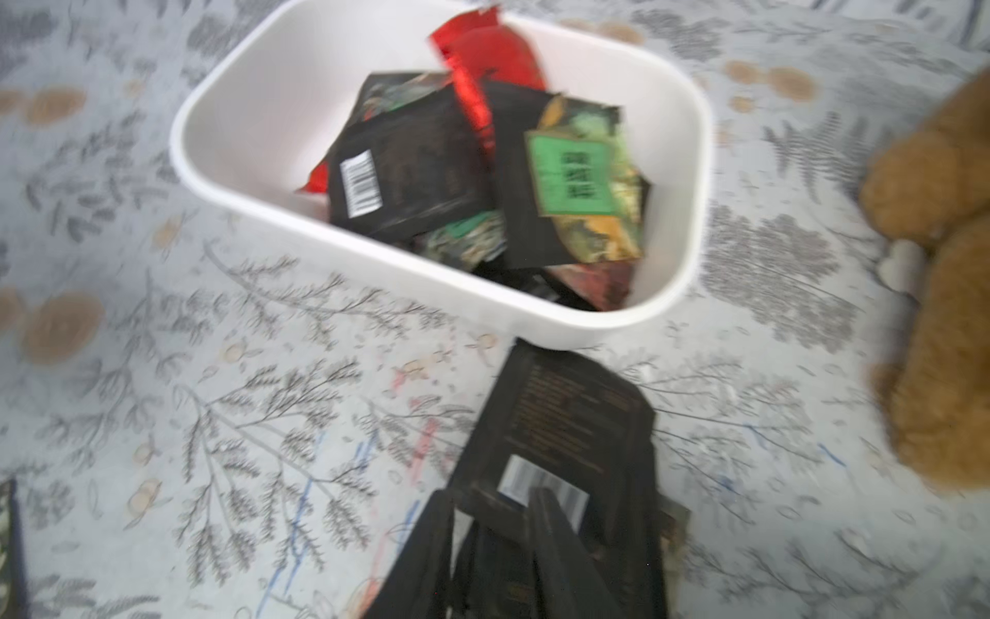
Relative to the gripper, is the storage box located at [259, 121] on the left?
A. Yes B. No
A

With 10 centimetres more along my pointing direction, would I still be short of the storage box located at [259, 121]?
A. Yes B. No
A

